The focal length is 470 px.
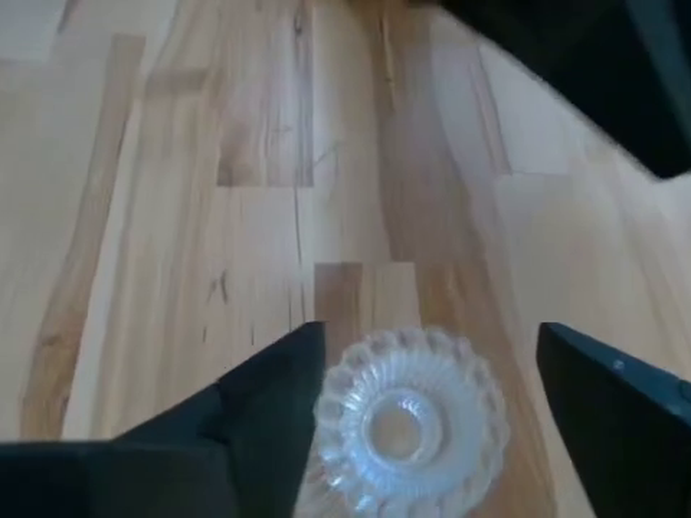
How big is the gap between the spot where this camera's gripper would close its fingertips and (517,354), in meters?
0.098

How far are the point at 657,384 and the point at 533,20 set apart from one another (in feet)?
0.231

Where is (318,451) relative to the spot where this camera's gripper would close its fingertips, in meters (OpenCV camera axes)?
(-0.032, 0.049, 0.059)

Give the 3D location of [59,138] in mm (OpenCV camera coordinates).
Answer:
(-131, -55, 229)

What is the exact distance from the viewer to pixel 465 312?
0.196 m

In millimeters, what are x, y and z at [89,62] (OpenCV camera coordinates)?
(-129, -100, 251)

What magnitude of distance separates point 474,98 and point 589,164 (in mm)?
72

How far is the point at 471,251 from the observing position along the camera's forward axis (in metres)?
0.210

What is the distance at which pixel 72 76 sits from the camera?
9.69 inches

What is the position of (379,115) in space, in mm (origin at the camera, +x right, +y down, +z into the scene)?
(18, -75, 243)

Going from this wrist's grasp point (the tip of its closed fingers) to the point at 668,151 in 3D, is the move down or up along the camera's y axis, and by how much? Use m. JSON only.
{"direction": "up", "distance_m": 0.039}

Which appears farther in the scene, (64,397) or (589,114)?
(64,397)

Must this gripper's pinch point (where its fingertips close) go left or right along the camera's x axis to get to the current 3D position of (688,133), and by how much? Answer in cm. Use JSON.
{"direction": "right", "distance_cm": 4.2}

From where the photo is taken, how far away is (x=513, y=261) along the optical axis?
20.8cm

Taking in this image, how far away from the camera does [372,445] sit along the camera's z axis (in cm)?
16.2

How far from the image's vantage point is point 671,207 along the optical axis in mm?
224

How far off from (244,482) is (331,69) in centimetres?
23.4

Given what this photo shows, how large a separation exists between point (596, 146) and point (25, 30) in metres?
0.307

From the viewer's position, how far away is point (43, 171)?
221 mm

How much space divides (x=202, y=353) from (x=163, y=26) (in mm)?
186

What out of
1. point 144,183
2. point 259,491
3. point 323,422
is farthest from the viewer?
point 144,183

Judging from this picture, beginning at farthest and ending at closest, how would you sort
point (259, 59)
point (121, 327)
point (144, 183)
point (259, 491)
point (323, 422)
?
point (259, 59) → point (144, 183) → point (121, 327) → point (323, 422) → point (259, 491)

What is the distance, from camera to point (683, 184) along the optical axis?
0.231m

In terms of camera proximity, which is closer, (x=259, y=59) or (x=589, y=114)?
(x=589, y=114)

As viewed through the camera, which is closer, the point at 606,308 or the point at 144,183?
the point at 606,308

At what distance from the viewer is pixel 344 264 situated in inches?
8.08

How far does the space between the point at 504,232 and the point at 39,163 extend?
0.213 m
